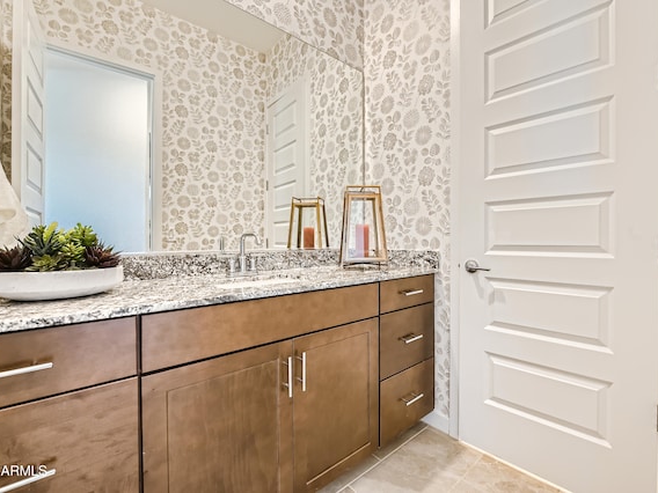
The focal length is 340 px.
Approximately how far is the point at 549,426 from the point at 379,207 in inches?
51.3

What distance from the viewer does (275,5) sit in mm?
1907

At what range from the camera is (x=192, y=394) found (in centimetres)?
99

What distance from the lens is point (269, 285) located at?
1.28 metres

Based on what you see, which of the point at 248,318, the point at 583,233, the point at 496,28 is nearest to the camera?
the point at 248,318

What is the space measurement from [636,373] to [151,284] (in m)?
1.85

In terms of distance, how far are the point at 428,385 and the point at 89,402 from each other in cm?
154

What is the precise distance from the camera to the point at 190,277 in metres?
1.56

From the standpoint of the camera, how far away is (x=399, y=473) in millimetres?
1539

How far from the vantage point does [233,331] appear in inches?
42.0

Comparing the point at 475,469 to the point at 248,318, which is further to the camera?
the point at 475,469

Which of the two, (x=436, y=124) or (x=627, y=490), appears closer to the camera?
(x=627, y=490)

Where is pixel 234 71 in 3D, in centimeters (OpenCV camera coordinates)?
(-47, -88, 174)

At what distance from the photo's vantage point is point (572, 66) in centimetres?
138

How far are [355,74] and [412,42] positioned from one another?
42 centimetres

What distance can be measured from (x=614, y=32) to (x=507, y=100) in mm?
408

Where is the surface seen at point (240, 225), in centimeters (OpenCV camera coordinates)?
(-45, -11, 176)

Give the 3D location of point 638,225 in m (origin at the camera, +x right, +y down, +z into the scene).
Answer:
(1.13, -0.08, 1.23)

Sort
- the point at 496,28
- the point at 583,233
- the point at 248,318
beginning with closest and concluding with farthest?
the point at 248,318 → the point at 583,233 → the point at 496,28

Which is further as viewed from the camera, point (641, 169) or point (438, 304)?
point (438, 304)

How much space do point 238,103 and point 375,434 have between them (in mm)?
1718

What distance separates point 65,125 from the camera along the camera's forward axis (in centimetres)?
130

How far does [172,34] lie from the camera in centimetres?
155
